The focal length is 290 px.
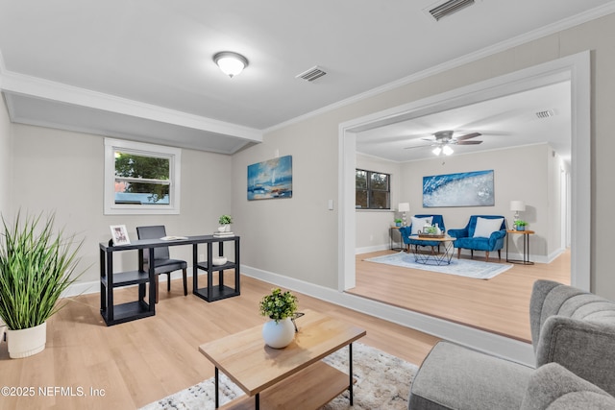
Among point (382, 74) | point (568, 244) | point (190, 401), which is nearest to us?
point (190, 401)

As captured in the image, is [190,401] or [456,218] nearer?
[190,401]

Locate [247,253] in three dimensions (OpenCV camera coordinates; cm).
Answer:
(-108, 88, 515)

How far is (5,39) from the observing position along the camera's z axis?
7.32 feet

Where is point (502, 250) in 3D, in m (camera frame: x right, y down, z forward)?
(4.34, 1.01, 6.38)

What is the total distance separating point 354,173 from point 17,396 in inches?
136

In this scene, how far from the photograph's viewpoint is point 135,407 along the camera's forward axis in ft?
5.54

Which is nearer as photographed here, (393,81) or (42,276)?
(42,276)

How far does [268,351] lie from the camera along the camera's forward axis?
5.09 ft

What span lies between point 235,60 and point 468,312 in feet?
10.8

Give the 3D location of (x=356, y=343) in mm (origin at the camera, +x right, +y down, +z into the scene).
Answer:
(423, 1206, 2494)

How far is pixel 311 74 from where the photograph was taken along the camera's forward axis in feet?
9.38

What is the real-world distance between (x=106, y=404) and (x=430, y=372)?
6.13 feet

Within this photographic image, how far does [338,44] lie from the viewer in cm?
237

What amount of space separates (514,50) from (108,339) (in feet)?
13.9

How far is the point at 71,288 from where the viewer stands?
12.4 feet

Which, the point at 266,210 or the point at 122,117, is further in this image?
the point at 266,210

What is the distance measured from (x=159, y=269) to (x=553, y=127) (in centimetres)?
645

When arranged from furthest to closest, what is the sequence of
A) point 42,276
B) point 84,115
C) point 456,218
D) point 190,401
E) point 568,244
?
point 568,244 → point 456,218 → point 84,115 → point 42,276 → point 190,401

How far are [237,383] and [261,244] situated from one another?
11.8ft

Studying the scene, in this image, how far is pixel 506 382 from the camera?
1.21 meters

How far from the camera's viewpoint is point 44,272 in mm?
2320

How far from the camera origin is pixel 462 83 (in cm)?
255
